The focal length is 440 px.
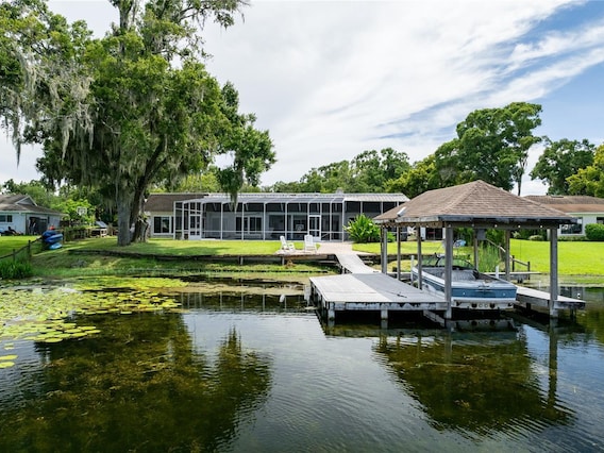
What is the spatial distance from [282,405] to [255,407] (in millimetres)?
344

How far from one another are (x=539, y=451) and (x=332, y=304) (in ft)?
19.8

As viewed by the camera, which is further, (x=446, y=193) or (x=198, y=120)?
(x=198, y=120)

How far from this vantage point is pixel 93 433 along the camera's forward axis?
4739 millimetres

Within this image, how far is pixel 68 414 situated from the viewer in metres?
5.20

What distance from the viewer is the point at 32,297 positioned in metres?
12.5

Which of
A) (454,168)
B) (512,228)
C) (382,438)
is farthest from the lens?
(454,168)

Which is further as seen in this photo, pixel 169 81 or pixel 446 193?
pixel 169 81

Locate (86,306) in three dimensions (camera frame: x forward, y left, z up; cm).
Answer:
(1140, 561, -209)

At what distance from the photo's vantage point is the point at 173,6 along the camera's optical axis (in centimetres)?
2174

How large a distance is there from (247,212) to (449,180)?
2180cm

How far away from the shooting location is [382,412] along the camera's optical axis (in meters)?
5.51

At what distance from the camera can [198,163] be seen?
22.5 meters

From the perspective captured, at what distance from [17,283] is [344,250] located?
47.7 ft

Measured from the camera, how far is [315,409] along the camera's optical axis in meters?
5.56

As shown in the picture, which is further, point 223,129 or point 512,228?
point 223,129

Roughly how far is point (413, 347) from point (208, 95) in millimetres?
15858

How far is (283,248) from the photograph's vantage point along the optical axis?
2270 cm

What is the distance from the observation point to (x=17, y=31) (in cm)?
1679

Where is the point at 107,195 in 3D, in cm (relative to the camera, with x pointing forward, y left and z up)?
(2584, 1146, 185)

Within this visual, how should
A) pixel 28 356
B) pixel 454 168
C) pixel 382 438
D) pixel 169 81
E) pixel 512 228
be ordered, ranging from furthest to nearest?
1. pixel 454 168
2. pixel 169 81
3. pixel 512 228
4. pixel 28 356
5. pixel 382 438

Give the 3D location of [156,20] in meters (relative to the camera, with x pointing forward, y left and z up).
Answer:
(20.11, 6.65, 9.43)

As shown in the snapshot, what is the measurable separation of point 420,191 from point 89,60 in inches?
1340
